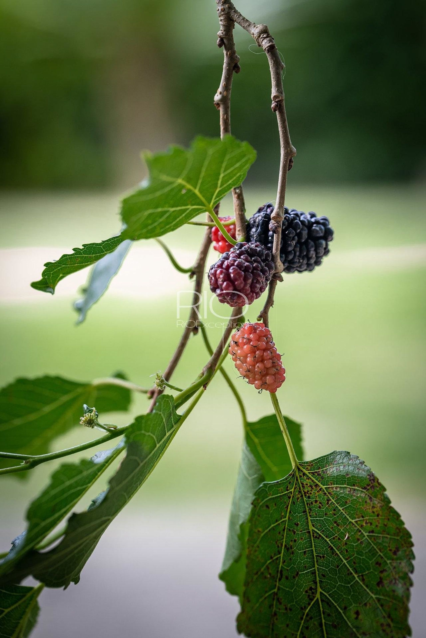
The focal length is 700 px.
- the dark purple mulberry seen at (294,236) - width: 2 centimeters
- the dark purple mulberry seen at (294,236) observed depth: 20 centimeters
